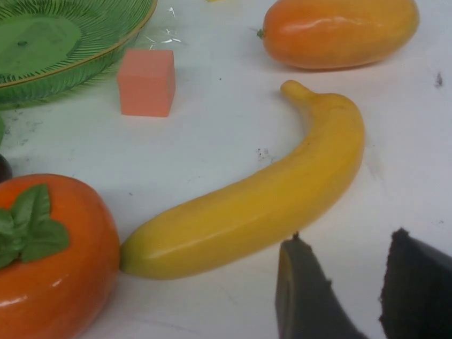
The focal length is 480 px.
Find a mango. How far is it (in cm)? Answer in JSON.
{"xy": [337, 25], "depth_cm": 34.8}
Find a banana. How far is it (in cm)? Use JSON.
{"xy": [242, 217], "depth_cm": 24.7}
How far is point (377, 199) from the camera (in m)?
0.287
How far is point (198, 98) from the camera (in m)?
0.372
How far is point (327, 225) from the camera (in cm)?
27.6
